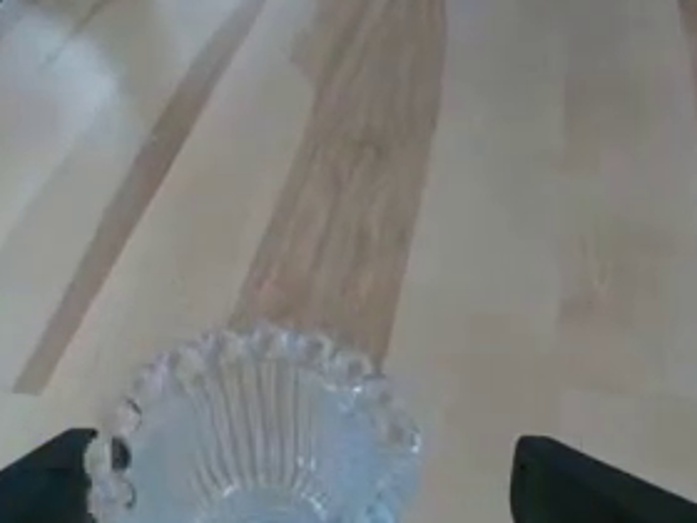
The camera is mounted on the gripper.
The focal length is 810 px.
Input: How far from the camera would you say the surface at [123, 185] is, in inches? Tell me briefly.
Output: Along the camera's viewing axis, the surface at [123, 185] is 11.1in out.
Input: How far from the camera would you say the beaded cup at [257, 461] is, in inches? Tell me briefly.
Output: Along the camera's viewing axis, the beaded cup at [257, 461] is 4.3in out.
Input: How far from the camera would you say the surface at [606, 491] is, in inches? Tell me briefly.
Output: Along the camera's viewing axis, the surface at [606, 491] is 3.5in out.
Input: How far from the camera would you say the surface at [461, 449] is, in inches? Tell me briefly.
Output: Along the camera's viewing axis, the surface at [461, 449] is 7.7in out.
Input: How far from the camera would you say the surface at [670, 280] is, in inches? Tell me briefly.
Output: Along the camera's viewing axis, the surface at [670, 280] is 9.4in out.
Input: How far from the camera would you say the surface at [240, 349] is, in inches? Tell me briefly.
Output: Along the camera's viewing axis, the surface at [240, 349] is 4.1in out.
